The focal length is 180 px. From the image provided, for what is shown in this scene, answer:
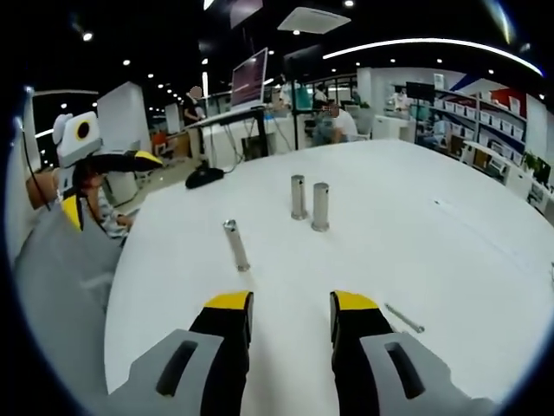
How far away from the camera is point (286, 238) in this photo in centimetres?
24.3

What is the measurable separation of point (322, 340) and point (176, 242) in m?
0.247

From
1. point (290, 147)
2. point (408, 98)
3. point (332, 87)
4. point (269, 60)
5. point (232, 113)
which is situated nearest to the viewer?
point (232, 113)

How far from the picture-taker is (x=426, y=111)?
8.812ft

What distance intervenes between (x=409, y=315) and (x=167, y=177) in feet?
13.092

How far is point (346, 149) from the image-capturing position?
24.46 inches

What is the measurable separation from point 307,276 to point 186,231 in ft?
0.688

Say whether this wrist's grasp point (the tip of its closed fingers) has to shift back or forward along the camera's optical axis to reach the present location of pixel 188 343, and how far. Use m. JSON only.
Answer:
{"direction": "back", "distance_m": 0.072}

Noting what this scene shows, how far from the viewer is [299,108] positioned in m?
1.662

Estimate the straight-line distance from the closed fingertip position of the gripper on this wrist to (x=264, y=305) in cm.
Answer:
5.1

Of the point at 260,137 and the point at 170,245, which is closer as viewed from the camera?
the point at 170,245

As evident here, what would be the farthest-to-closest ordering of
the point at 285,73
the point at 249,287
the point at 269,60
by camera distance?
the point at 269,60
the point at 285,73
the point at 249,287

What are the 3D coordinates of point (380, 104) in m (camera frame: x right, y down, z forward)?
(2.876, -3.262, 4.333)

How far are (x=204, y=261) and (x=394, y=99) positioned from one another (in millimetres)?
4908

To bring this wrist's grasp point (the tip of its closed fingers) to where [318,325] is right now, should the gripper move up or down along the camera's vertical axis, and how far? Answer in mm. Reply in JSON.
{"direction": "down", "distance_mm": 38}

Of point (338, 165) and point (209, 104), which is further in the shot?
point (209, 104)

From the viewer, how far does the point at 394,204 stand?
0.288 m

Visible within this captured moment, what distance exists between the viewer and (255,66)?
548mm

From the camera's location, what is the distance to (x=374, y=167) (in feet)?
1.470

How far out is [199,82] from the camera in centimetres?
388.7

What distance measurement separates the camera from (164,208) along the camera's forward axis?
0.354 metres

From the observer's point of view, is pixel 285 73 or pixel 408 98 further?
pixel 408 98

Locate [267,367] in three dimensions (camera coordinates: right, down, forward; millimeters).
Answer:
(-14, 124, 107)

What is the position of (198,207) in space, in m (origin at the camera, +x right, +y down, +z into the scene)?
(-0.175, -0.009, 0.341)

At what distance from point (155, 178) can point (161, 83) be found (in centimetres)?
297.0

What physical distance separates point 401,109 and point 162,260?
470.6 centimetres

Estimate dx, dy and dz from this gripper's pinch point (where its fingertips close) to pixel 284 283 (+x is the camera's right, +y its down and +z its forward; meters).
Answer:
(-0.005, 0.013, 0.055)
